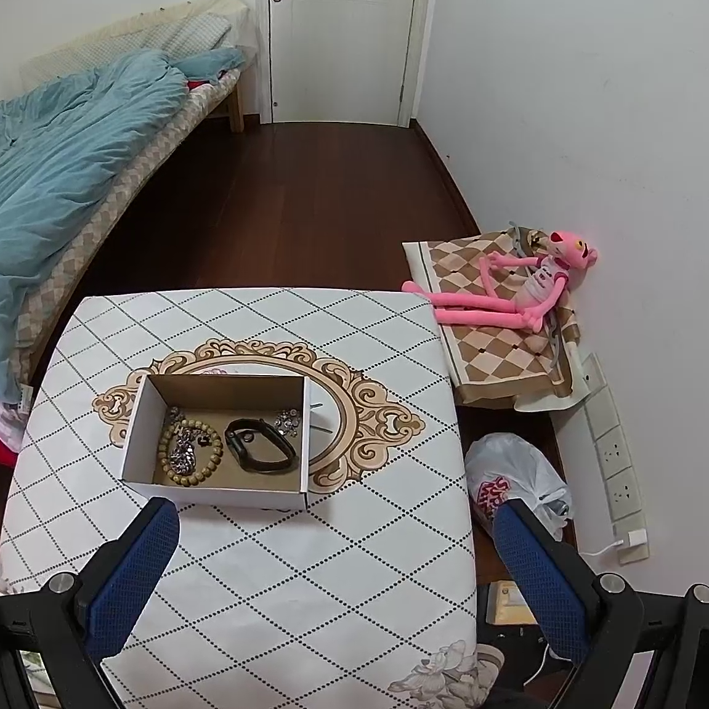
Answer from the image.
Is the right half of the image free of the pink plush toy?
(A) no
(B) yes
A
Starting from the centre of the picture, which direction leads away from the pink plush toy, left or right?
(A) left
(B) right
A
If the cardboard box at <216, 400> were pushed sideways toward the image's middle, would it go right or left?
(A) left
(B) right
B
